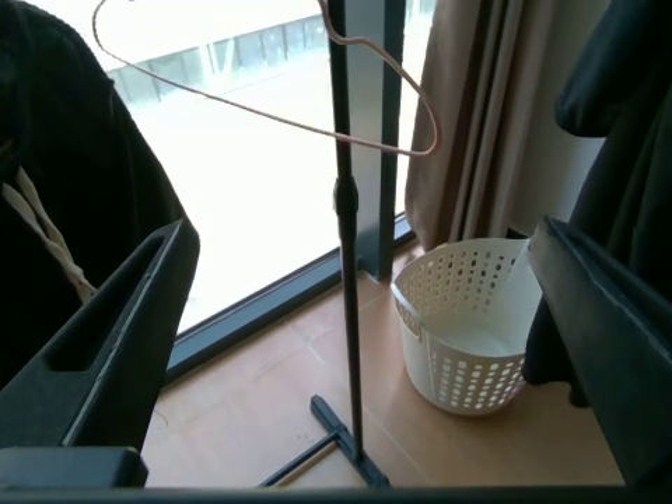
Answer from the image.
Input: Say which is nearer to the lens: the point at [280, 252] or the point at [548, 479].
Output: point at [548, 479]
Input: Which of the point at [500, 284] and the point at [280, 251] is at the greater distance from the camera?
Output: point at [280, 251]
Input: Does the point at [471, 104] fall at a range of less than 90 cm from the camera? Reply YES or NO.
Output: NO
